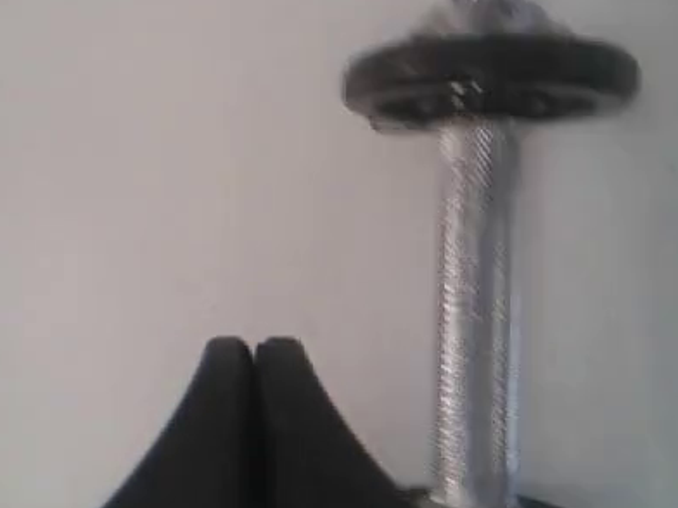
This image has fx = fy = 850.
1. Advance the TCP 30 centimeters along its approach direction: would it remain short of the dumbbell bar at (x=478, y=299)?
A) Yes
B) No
B)
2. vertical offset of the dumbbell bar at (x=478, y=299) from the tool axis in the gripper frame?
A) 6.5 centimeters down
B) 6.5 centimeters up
A)
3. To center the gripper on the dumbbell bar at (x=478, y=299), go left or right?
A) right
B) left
A)
